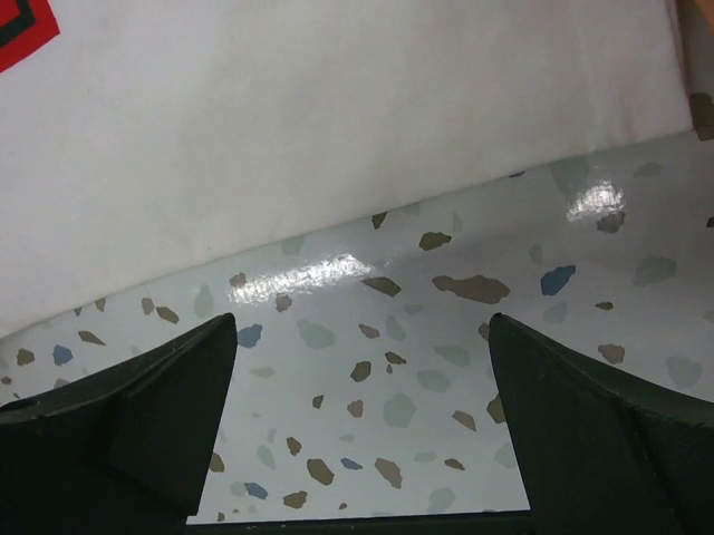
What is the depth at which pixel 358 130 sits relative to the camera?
173 mm

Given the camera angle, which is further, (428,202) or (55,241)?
(55,241)

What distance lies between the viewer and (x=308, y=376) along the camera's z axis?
0.733 ft

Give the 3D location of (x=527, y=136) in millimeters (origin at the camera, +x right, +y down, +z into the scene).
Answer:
(59, -50, 159)

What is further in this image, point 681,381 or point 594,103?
point 681,381

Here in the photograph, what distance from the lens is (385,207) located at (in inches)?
7.14

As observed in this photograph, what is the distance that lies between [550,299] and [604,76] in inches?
3.28

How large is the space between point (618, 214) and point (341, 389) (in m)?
0.15

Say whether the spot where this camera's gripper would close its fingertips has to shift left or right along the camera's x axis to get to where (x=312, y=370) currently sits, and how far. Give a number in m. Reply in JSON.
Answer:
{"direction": "left", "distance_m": 0.025}

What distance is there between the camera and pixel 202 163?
0.20 meters

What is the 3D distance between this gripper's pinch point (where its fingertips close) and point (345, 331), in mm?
61

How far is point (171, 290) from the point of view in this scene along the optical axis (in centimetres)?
22.6

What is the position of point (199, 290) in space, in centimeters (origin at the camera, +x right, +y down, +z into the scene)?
(-8.5, 0.8, 22.2)

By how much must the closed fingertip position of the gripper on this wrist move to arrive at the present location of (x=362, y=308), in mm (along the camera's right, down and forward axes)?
(0, -2, 52)

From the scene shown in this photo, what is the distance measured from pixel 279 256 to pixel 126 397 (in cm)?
12.6

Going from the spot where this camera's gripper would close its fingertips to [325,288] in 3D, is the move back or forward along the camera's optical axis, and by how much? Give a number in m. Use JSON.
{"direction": "forward", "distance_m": 0.053}

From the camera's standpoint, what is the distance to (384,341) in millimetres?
205

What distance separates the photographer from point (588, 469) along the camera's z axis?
0.08 metres

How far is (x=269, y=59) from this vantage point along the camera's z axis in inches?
6.79

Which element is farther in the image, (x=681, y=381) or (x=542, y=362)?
(x=681, y=381)

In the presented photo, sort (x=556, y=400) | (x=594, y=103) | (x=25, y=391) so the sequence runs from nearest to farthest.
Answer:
(x=556, y=400), (x=594, y=103), (x=25, y=391)

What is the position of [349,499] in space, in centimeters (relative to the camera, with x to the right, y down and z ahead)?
(-0.9, 12.8, 24.7)

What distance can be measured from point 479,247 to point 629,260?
56 millimetres

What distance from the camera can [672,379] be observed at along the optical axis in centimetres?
17.7

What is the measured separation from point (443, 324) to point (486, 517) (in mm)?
113

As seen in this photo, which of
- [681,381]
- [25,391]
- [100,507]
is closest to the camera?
[100,507]

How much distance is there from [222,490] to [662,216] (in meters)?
0.28
